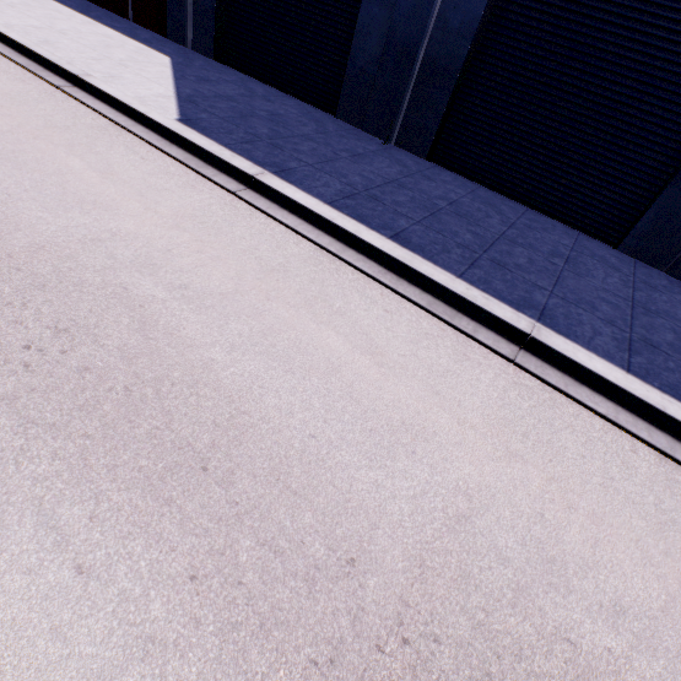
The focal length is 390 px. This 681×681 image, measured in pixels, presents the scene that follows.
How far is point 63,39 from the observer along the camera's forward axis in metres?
9.58

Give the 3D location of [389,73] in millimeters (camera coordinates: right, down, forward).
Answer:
(1210, -6623, 9522)

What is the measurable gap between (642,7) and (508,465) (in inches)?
355

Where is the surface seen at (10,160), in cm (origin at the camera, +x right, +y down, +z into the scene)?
(-471, -258, 548)

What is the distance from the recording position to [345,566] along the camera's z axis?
111 inches

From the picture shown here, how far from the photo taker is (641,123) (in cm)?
790

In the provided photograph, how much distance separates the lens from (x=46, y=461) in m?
2.79

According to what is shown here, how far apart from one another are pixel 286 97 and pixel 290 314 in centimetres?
938

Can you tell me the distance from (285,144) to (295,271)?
434 centimetres

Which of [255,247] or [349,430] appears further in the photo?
[255,247]

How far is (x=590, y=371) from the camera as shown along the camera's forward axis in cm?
496

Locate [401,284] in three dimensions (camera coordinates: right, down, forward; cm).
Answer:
(88, -82, 566)

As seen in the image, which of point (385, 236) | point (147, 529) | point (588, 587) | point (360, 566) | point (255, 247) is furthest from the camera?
point (385, 236)

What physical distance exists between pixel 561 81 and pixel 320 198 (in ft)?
20.2

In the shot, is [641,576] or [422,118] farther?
[422,118]

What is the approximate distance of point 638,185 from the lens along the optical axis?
8369 millimetres

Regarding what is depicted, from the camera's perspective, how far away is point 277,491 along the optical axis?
3.08 m

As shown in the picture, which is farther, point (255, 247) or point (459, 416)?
point (255, 247)

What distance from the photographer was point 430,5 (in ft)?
27.7

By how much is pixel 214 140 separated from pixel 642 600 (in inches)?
339

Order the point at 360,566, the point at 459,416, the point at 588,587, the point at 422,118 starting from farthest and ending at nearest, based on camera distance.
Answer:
the point at 422,118 → the point at 459,416 → the point at 588,587 → the point at 360,566

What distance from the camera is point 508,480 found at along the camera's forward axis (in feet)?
12.3

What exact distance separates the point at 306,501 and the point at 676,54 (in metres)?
10.1
